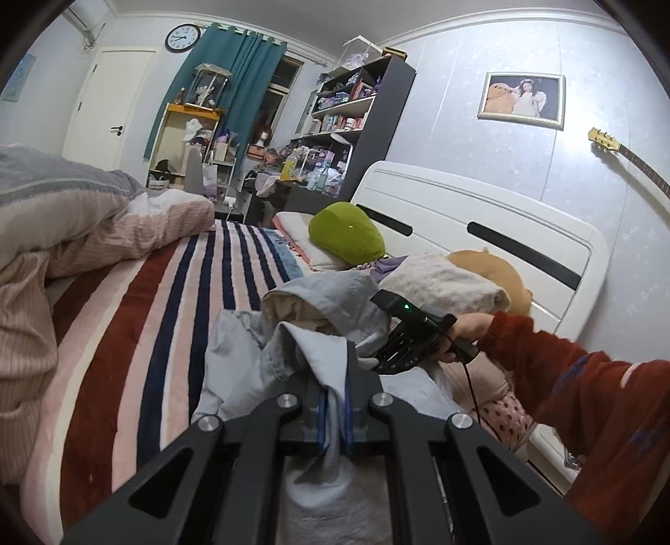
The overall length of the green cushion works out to 344 millimeters.
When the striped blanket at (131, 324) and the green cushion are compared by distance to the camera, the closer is the striped blanket.
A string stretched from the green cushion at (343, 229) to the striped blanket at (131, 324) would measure 845 millimeters.
